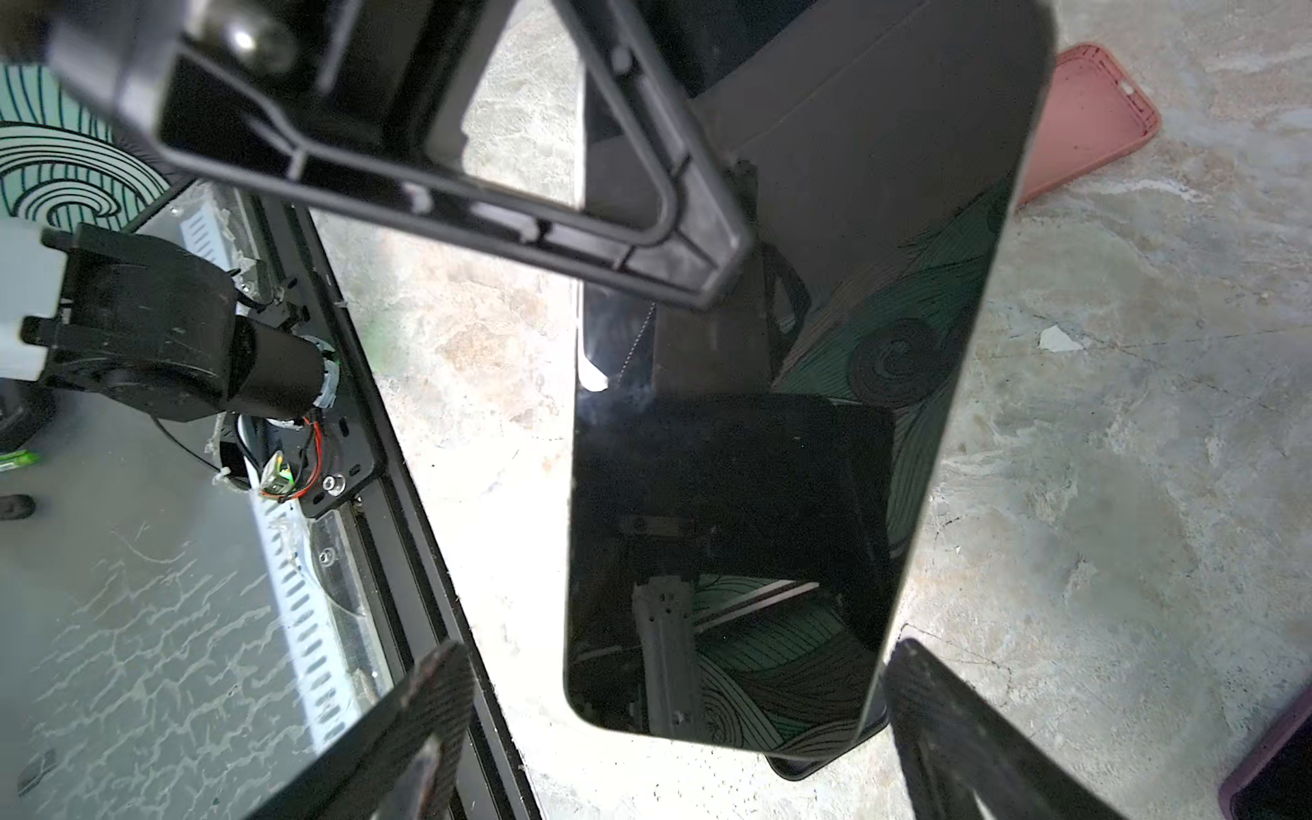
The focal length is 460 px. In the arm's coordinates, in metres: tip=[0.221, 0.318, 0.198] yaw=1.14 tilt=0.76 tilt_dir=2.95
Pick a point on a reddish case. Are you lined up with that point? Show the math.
Reddish case: pixel (1087, 120)
Where the gripper would land if it went straight down: (741, 582)
Offset right in the picture ≈ 0.224 m
Offset up in the picture ≈ 0.255 m
Picture right, in the arm's axes = (cos(yaw), sin(yaw)) = (cos(1.14), sin(1.14)) = (0.418, 0.909)
Picture up, in the arm's axes = (-sin(yaw), cos(yaw)) = (-0.909, 0.418)
Move = offset right × picture right + offset up × picture up = 0.224 × (0.418, 0.909) + 0.255 × (-0.909, 0.418) = (-0.138, 0.310) m
New position = tip + move = (0.221, 0.318) + (-0.138, 0.310) = (0.083, 0.628) m
Distance to move = √((-0.138)² + 0.310²) = 0.339 m
Lined up (within 0.02 m)? 0.339 ≥ 0.02, so no
